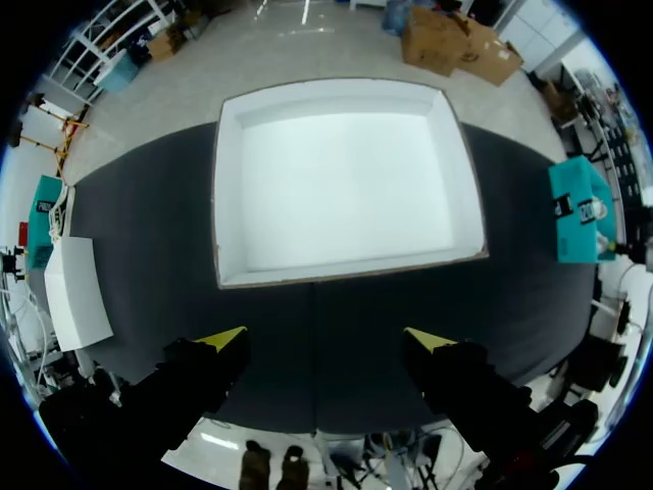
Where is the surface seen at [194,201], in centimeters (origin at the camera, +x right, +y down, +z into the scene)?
(-26.0, -9.6, 35.2)

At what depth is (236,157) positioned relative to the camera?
0.324m

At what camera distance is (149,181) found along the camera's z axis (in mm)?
352

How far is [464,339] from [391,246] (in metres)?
0.256

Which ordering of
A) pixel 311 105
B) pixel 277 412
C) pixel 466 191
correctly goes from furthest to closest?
pixel 277 412
pixel 311 105
pixel 466 191

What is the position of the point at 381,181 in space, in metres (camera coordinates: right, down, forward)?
(0.090, -0.121, 0.351)

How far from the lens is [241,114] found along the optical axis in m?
0.306

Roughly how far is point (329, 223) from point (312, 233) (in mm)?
31

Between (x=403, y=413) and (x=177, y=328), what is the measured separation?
518mm

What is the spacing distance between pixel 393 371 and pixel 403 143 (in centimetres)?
43.0

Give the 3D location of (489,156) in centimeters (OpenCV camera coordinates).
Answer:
(36.4, -21.4, 35.3)

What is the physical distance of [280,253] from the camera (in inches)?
13.72

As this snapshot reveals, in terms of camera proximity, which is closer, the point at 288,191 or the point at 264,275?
the point at 264,275

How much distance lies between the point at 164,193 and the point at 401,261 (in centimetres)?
47.5

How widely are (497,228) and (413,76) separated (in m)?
1.315

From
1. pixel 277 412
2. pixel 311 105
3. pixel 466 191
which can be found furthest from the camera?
pixel 277 412

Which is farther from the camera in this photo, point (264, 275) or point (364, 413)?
point (364, 413)

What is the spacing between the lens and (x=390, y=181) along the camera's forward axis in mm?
351

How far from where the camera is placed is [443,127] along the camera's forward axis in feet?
0.981

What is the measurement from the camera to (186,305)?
0.351 metres

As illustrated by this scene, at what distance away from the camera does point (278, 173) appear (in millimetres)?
350

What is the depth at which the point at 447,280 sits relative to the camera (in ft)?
1.152

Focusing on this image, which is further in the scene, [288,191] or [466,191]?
[288,191]
